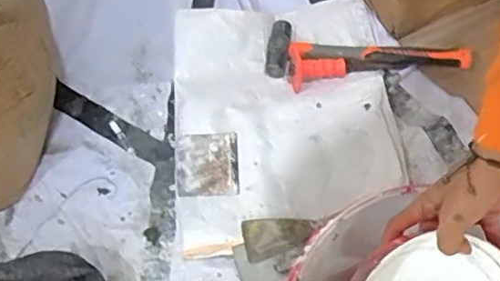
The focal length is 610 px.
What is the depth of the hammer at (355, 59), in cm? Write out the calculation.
Edge pixels: (269, 36), (469, 67)
Actual size across the line of sight: about 36.1 cm
Size in the image = sqrt((469 - 269)^2 + (67 - 36)^2) = 202 px
Depth = focal length * actual size / size in the image = 610 * 36.1 / 202 = 109.0 cm
